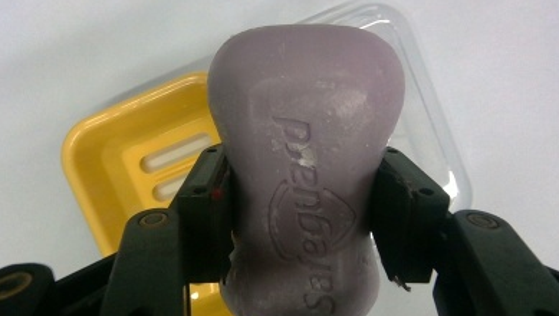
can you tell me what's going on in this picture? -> a black gripper is holding a purplish bar of soap with raised lettering above a yellow soap dish and a clear plastic piece on a white surface.
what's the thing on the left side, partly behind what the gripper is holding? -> it's a yellow soap dish with slots in it.
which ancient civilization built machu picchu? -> the inca
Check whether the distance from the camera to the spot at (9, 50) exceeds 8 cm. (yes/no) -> Yes
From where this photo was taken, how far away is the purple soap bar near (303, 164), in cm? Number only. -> 7.3
